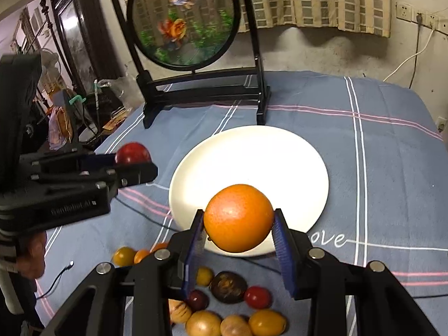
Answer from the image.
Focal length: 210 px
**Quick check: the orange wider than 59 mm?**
no

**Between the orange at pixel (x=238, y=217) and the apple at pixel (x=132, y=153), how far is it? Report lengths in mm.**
approx. 121 mm

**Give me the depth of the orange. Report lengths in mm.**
approx. 98 mm

